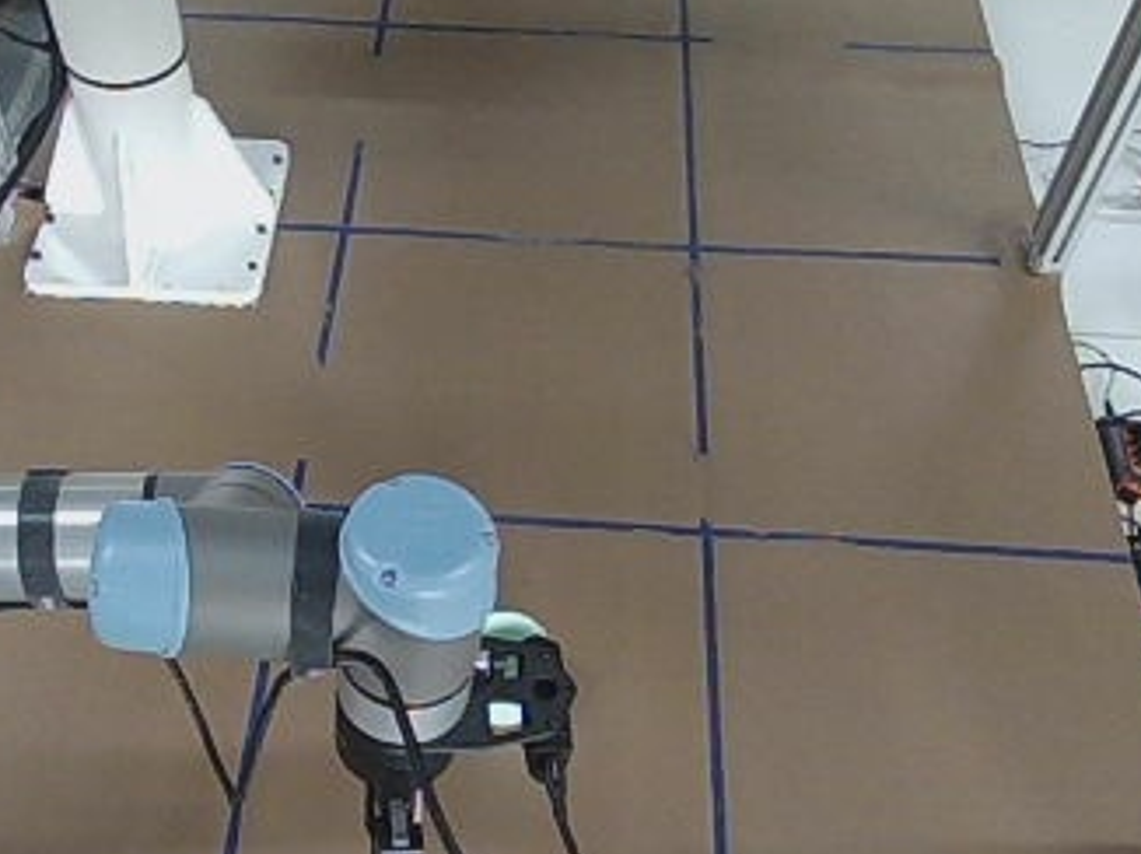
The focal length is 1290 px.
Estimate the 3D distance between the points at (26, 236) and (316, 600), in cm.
101.9
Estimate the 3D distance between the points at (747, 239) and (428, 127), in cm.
41.9
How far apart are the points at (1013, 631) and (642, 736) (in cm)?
36.2
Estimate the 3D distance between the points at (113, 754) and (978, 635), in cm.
77.5
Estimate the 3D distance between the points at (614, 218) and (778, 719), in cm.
66.0
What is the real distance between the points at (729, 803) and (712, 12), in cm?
114.7
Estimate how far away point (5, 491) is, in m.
0.732
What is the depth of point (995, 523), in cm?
124.5
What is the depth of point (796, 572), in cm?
121.7
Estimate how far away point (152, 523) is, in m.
0.615
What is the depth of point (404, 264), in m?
1.449
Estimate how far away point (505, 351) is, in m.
1.374
